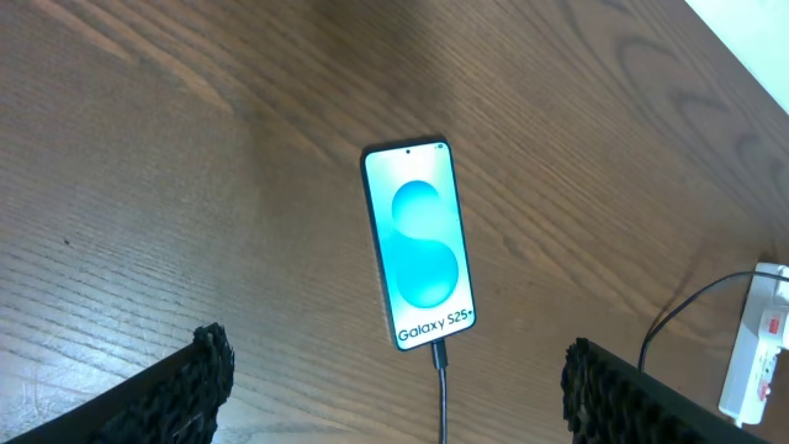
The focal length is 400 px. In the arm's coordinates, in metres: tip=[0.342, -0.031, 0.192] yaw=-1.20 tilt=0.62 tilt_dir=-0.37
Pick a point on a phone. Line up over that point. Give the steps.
Phone: at (407, 167)
Spot straight below the gripper: (270, 267)
Offset right in the image ~ 0.098 m
Offset up in the image ~ 0.072 m
Image right, in the arm's axes = (cos(yaw), sin(yaw)) = (cos(-1.20), sin(-1.20)) = (0.362, -0.932)
Image up, in the arm's axes = (-sin(yaw), cos(yaw)) = (0.932, 0.362)
Move = offset right * image right + offset up * image up = 0.098 * (0.362, -0.932) + 0.072 * (0.932, 0.362) = (0.103, -0.065) m
New position = tip + move = (0.342, -0.031) + (0.103, -0.065) = (0.445, -0.096) m
Length of the move = sqrt(0.103**2 + (-0.065)**2) = 0.122 m
Lined up to begin with (within 0.02 m)? 0.122 >= 0.02, so no
